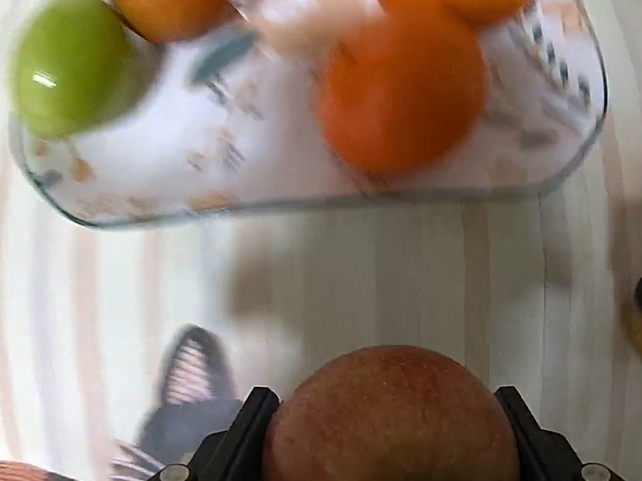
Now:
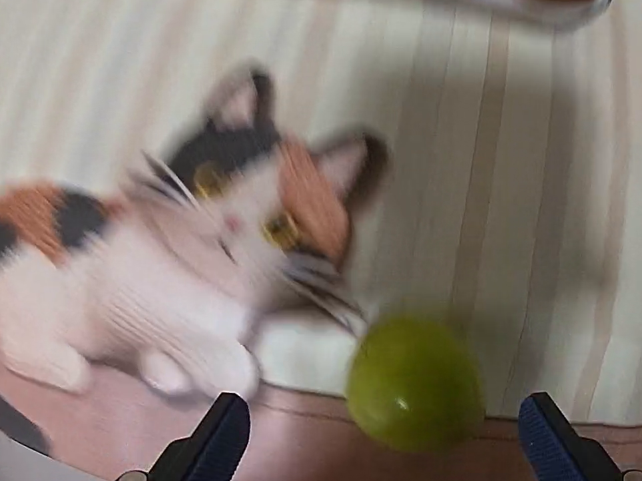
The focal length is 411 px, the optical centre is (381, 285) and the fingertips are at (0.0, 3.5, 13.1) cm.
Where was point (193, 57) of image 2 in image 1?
[119, 323]
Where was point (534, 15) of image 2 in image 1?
[518, 181]
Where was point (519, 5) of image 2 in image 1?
[501, 175]
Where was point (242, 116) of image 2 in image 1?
[198, 387]
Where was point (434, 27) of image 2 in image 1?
[391, 228]
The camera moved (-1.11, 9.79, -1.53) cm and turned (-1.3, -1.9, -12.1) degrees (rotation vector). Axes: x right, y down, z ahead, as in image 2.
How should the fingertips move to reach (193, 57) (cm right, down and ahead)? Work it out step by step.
In image 1: (119, 323)
Lens distortion: too large to triangulate
Estimated depth: about 15.8 cm
Right of the camera: about -9.0 cm
Down from the camera: about -10.9 cm
Offset = (right, down, depth) - fingertips = (-9.0, -10.9, 15.8) - (0.0, 3.5, 13.1) = (-9.0, -14.4, 2.7) cm
Would the fingertips close on that exact spot? no
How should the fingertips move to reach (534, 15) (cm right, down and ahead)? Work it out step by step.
In image 1: (518, 181)
Lens distortion: too large to triangulate
Estimated depth: about 16.2 cm
Right of the camera: about 7.6 cm
Down from the camera: about -13.5 cm
Offset = (right, down, depth) - fingertips = (7.6, -13.5, 16.2) - (0.0, 3.5, 13.1) = (7.6, -17.0, 3.1) cm
Would the fingertips close on that exact spot? no
